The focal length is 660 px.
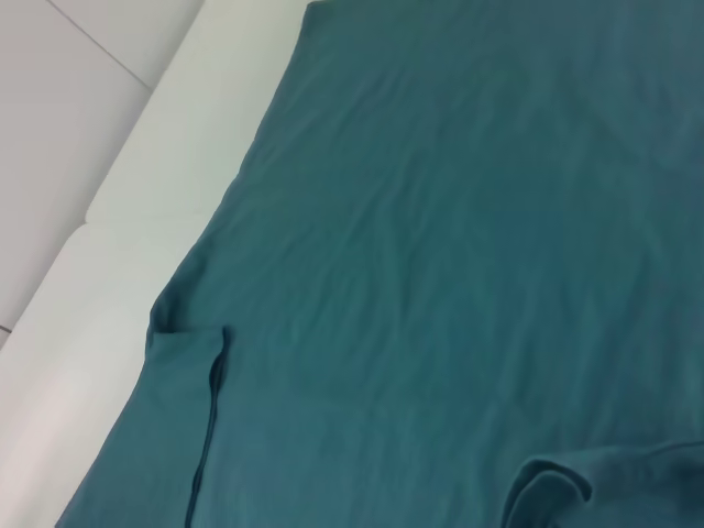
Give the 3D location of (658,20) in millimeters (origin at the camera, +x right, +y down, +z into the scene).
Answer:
(194, -160, 436)

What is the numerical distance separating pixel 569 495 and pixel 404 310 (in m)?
0.16

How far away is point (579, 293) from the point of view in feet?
1.18

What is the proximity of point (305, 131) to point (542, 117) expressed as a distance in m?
0.25

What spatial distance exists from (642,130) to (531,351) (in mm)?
151

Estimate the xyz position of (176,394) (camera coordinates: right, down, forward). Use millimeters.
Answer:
(-142, 99, 520)

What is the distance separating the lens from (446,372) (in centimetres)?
38.4

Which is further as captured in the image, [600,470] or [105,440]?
[105,440]

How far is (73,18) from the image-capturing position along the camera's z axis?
88.5 centimetres

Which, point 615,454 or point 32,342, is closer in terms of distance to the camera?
point 615,454

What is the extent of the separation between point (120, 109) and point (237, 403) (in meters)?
0.60

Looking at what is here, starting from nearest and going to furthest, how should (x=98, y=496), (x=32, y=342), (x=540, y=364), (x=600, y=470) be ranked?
1. (x=600, y=470)
2. (x=540, y=364)
3. (x=98, y=496)
4. (x=32, y=342)

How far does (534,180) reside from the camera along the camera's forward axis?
0.42 metres

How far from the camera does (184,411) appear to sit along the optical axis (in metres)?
0.51

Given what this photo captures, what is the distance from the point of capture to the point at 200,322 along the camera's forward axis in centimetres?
56.1

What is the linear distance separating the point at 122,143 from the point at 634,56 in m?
0.71

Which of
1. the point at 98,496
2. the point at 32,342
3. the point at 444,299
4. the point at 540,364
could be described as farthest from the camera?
the point at 32,342

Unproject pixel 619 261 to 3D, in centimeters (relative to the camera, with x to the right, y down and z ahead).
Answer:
(13.8, -0.3, 35.6)

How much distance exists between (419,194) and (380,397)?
158 mm

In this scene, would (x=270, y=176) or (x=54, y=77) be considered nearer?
(x=270, y=176)

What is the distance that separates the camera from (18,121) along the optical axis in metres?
0.83

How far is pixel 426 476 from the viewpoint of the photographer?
0.36 meters

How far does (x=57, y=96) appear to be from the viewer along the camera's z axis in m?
0.87
